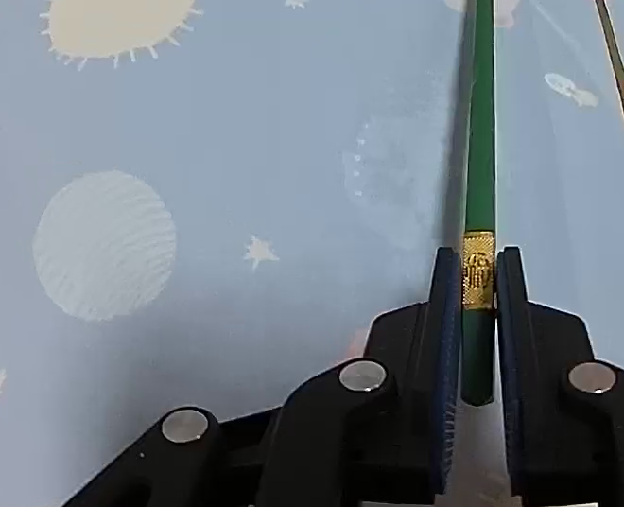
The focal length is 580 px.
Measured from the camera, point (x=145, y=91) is 186 mm away.
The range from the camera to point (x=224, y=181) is 175 mm.
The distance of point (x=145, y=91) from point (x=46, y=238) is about 59 mm.
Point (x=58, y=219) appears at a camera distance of 172 mm.
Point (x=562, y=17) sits 191 mm from the camera.
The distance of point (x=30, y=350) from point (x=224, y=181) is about 81 mm.
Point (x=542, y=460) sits 72 mm from the camera.
